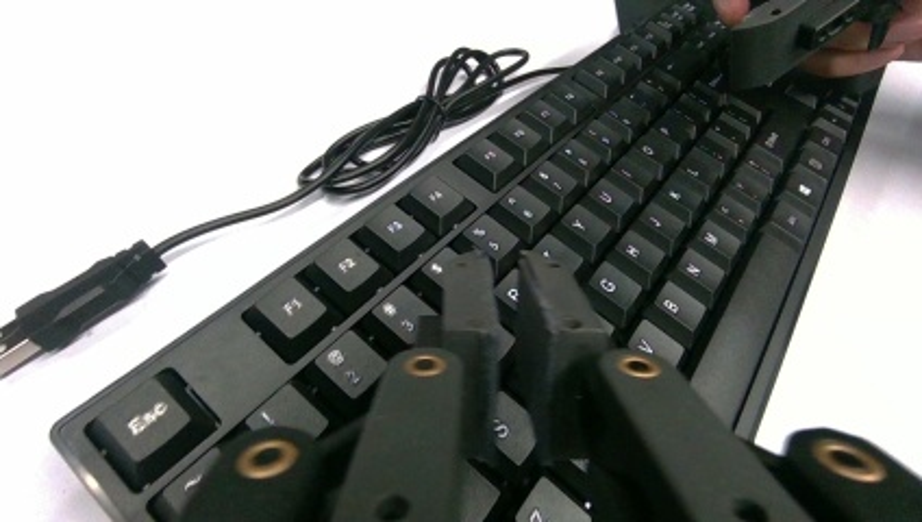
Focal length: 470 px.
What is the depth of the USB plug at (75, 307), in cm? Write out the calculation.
Real size ≈ 1.2 cm
Edge pixels: (63, 286), (86, 327)
Size in pixels = √((86 - 63)² + (327 - 286)²) = 47 px
Distance = focal length · real size / size in pixels = 470 · 1.2 / 47 = 12.0 cm
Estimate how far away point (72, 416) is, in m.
0.100
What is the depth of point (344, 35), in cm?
23.7
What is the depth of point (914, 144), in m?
0.268
